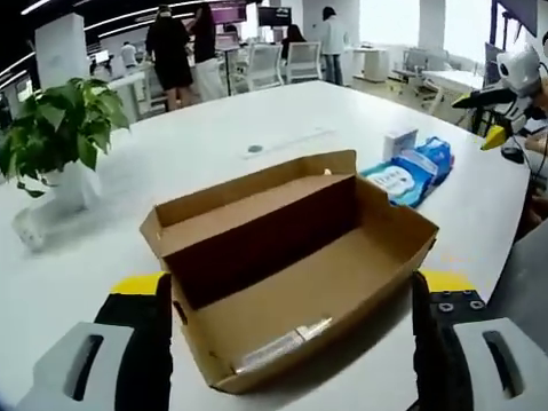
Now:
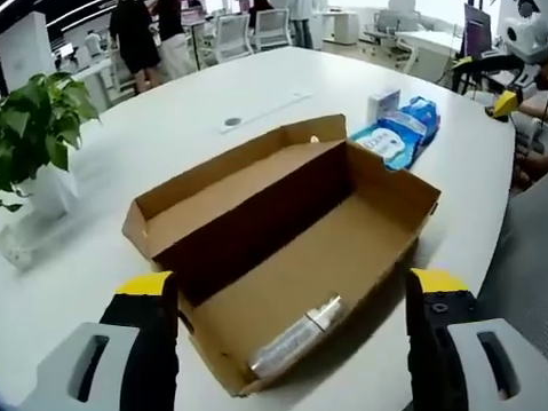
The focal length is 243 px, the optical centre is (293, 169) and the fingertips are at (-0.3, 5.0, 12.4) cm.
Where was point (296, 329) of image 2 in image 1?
[284, 340]
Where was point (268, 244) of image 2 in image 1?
[272, 263]
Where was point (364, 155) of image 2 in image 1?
[370, 189]
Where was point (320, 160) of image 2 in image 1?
[328, 191]
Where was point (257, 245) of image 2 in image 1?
[262, 263]
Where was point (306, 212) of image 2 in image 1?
[311, 238]
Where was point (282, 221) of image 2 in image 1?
[287, 243]
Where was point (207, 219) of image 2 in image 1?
[219, 230]
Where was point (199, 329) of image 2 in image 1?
[194, 325]
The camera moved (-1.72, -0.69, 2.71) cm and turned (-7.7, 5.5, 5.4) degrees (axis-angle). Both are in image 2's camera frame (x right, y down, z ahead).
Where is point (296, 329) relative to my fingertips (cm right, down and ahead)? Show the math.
Same point in image 1: (284, 340)
Lens distortion: too large to triangulate
Depth ~ 19.9 cm
Right of the camera ~ 0.3 cm
Down from the camera ~ 15.6 cm
From the fingertips = (right, down, depth) - fingertips = (0.3, 15.6, 19.9) - (-0.3, 5.0, 12.4) = (0.6, 10.6, 7.5) cm
Between the fingers? no
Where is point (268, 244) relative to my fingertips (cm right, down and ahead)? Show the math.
Same point in image 1: (272, 263)
Lens distortion: too large to triangulate
Depth ~ 30.1 cm
Right of the camera ~ -3.3 cm
Down from the camera ~ 9.7 cm
From the fingertips = (right, down, depth) - fingertips = (-3.3, 9.7, 30.1) - (-0.3, 5.0, 12.4) = (-3.0, 4.7, 17.7) cm
Between the fingers? no
